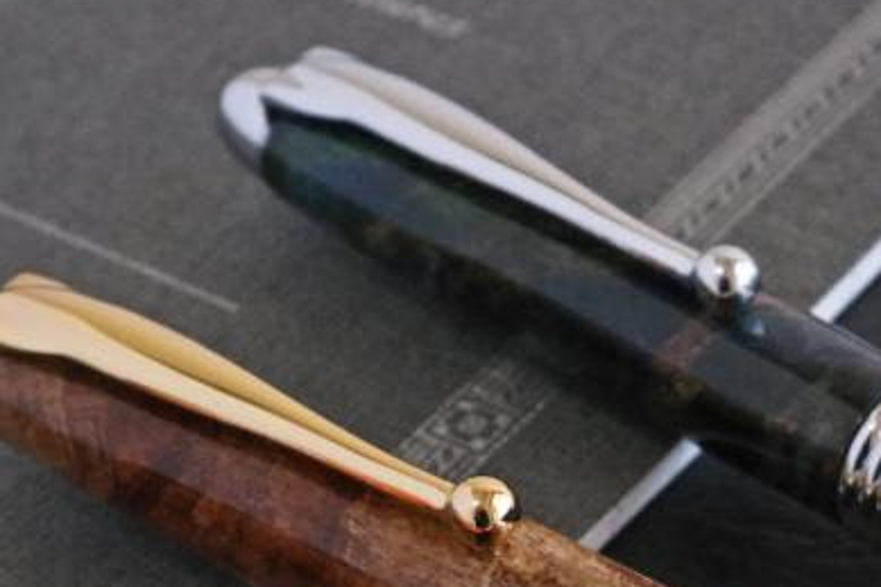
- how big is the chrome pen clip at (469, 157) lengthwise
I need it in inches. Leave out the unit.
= 1.5
